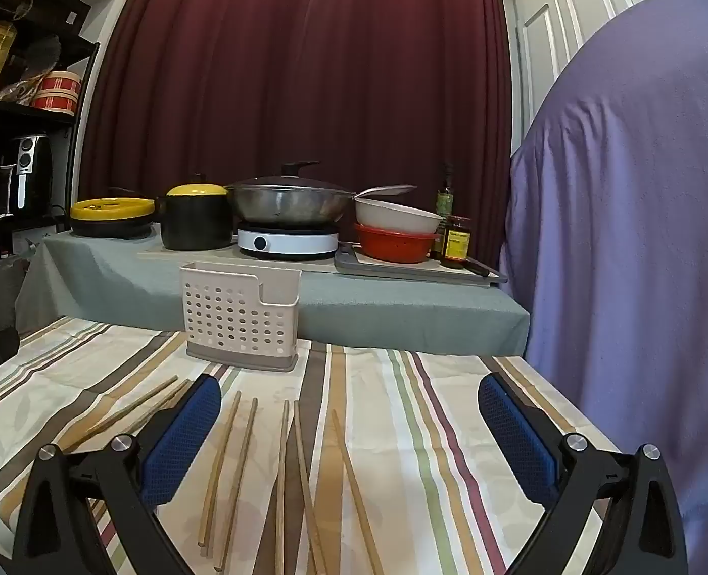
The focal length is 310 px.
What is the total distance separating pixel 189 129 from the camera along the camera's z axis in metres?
0.981

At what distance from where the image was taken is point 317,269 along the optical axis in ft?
2.227

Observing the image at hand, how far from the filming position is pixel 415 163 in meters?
1.045

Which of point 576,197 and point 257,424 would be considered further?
point 576,197

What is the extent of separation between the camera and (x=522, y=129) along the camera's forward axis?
0.939 metres

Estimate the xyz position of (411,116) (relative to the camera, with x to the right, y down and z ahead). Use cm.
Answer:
(20.7, -61.6, 99.0)

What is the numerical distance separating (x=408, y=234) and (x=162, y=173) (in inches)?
38.29

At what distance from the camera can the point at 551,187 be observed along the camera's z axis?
2.218ft

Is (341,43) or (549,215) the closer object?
(549,215)

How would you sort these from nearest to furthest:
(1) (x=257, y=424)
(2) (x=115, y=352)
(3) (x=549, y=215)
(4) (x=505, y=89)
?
1. (1) (x=257, y=424)
2. (2) (x=115, y=352)
3. (3) (x=549, y=215)
4. (4) (x=505, y=89)

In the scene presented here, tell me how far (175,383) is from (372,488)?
29.7 centimetres

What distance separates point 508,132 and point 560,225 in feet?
1.412

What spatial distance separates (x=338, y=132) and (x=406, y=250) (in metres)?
0.564

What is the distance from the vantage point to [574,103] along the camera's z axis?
55.7 cm

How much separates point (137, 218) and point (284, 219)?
48.8cm

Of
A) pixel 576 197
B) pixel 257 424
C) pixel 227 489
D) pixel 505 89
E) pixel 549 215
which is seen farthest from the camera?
pixel 505 89

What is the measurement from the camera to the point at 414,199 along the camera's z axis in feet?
3.563

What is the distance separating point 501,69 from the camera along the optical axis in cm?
79.5

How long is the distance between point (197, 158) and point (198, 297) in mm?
864

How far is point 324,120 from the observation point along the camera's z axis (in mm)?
979

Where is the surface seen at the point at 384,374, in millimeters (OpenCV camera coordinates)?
(47, 135, 473)

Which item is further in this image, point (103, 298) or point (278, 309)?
point (103, 298)

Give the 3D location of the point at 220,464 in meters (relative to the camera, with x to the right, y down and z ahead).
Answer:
(-0.130, 0.173, 0.249)
